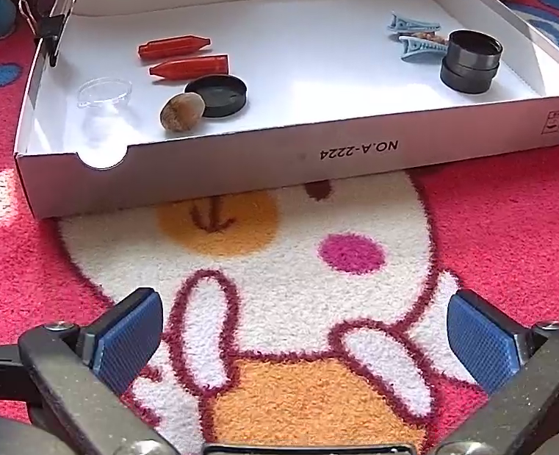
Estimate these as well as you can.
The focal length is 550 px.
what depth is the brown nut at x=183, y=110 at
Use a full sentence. Seen from the camera, the brown nut at x=183, y=110 lies at a depth of 26.3 cm.
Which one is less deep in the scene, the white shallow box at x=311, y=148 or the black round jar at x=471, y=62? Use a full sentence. Between the white shallow box at x=311, y=148 and the black round jar at x=471, y=62, the one that comes first in depth is the white shallow box.
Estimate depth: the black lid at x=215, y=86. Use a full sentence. The camera sees the black lid at x=215, y=86 at a depth of 29.8 cm.
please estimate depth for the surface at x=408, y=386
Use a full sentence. Measured from the camera, the surface at x=408, y=386 is 18.0 cm away.
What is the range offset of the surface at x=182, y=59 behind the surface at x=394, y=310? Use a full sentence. The front-to-back separation from the surface at x=394, y=310 back to the surface at x=182, y=59 is 10.2 cm.
